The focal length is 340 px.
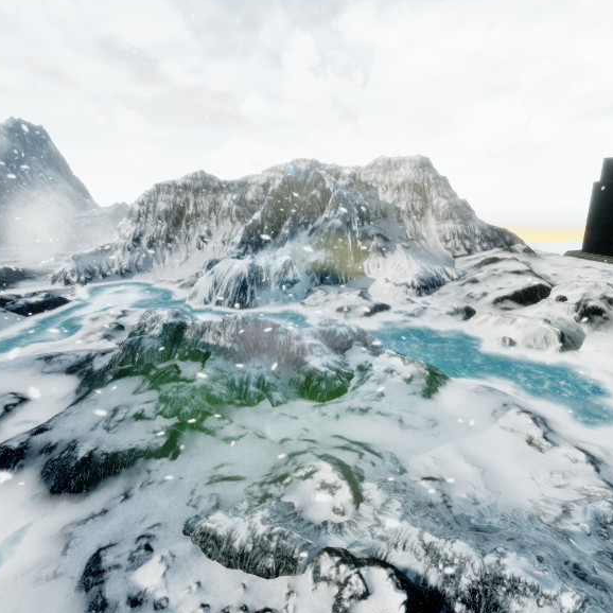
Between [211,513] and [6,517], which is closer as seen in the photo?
[211,513]

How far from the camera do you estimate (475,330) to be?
870 cm

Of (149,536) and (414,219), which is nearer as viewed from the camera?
(149,536)

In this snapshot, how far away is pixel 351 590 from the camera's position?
8.66 feet

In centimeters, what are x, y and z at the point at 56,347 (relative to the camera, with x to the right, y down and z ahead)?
(-605, 97, 839)

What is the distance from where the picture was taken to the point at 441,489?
12.6ft

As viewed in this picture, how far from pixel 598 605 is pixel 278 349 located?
16.1ft

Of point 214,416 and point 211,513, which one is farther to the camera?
point 214,416

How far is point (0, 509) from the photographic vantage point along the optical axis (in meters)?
4.09

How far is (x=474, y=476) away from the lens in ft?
13.4

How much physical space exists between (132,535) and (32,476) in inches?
76.5

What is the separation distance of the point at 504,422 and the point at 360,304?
579 cm

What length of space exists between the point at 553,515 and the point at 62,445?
589 cm

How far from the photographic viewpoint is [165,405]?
16.3ft

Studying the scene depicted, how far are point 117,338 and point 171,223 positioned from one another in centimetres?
1128

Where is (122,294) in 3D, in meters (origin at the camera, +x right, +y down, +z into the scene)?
(-7.61, -0.54, 14.20)

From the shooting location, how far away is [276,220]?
52.4ft

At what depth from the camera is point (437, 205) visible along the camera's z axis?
649 inches

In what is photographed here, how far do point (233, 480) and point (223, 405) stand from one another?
1.46m

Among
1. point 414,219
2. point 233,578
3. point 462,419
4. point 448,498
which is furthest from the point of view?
point 414,219

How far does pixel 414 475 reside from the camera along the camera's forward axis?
406 centimetres

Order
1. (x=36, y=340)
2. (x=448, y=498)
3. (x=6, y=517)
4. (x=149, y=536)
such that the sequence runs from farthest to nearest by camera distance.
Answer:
1. (x=36, y=340)
2. (x=6, y=517)
3. (x=448, y=498)
4. (x=149, y=536)

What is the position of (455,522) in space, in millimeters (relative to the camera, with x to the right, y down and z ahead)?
(1476, 2124, 3412)
